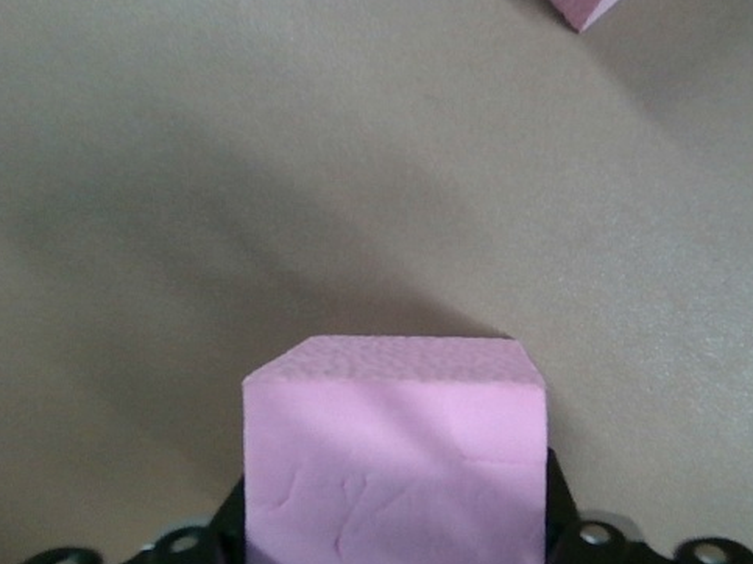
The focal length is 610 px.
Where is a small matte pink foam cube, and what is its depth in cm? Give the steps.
Position in the image: (396, 451)
Edges: (245, 479), (544, 479)
Size in pixels = 544 - 245 = 299 px
Real size ~ 5.7 cm
Distance from the camera = focal length * real size / size in pixels = 610 * 5.7 / 299 = 11.6 cm
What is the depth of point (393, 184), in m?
0.173
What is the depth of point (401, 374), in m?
0.120
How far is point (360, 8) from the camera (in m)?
0.172
